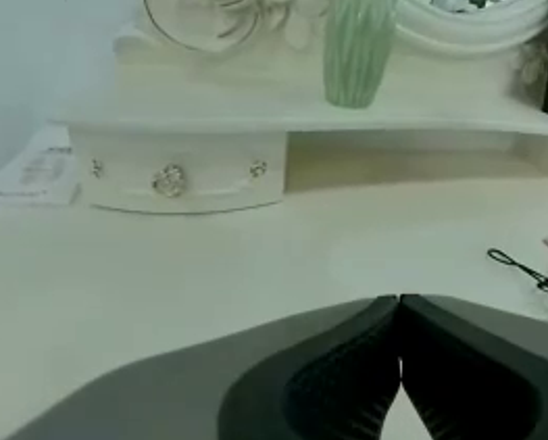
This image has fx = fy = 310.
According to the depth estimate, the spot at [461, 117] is 24.9 cm from the camera.
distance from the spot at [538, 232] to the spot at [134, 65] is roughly 44.4 cm
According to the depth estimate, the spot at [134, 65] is 30.3 cm from the camera.
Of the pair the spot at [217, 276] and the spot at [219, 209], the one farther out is the spot at [219, 209].
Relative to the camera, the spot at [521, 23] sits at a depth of 26.0 cm.
